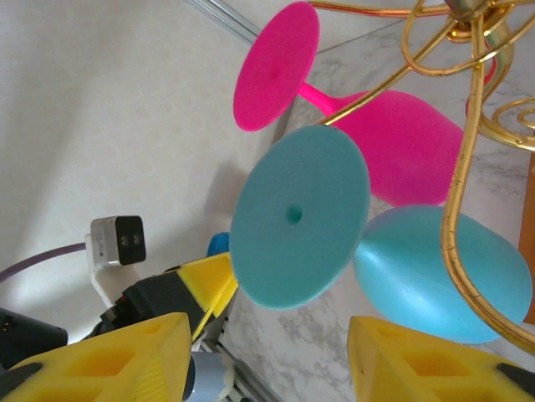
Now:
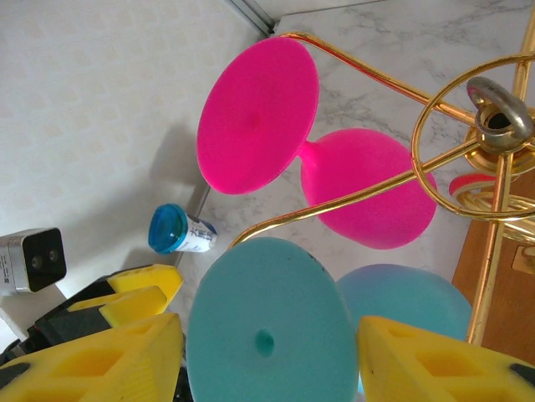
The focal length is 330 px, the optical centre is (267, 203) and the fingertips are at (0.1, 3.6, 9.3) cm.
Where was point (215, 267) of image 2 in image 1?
[256, 167]
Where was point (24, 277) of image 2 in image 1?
[115, 251]
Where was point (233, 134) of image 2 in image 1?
[260, 88]
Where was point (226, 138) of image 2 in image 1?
[255, 93]
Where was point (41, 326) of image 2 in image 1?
[128, 293]
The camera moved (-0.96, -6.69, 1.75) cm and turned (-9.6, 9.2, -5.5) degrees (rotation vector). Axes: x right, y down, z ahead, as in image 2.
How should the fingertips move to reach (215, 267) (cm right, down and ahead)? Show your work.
Same point in image 1: (256, 167)
Lens distortion: small
With the camera's turn undone = (256, 167) rotated by (9.6, -9.2, 5.5) degrees = (207, 105)
Disparity in y = 105 - 267 = -162 px
Pixels from centre = 105 - 203 = -98 px
Depth = (focal length * move down - pixels from centre * move ahead) / disparity = (330 * (-6.69) - (-98) * 1.75) / (-162) = (-2207.7 - (-171.5)) / (-162) = -2036.2 / (-162) = 12.6 cm
Right of the camera = (x - centre x) * depth / focal length = (215 - 267) * 12.6 / 330 = -2.0 cm
Down from the camera = (y - centre y) * depth / focal length = (267 - 203) * 12.6 / 330 = 2.4 cm
Offset = (right, down, depth) - fingertips = (-2.0, 2.4, 12.6) - (0.1, 3.6, 9.3) = (-2.1, -1.2, 3.3) cm
Between the fingers? no
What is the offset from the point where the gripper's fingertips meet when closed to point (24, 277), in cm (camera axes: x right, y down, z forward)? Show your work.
Same point in image 1: (115, 251)
Lens distortion: small
With the camera's turn undone = (115, 251) rotated by (9.6, -9.2, 5.5) degrees = (45, 178)
Disparity in y = 178 - 277 = -99 px
Pixels from centre = 178 - 203 = -25 px
Depth = (focal length * move down - pixels from centre * move ahead) / disparity = (330 * (-6.69) - (-25) * 1.75) / (-99) = (-2207.7 - (-43.75)) / (-99) = -2163.95 / (-99) = 21.9 cm
Right of the camera: about -16.3 cm
Down from the camera: about 5.0 cm
Offset = (right, down, depth) - fingertips = (-16.3, 5.0, 21.9) - (0.1, 3.6, 9.3) = (-16.4, 1.4, 12.6) cm
Between the fingers? no
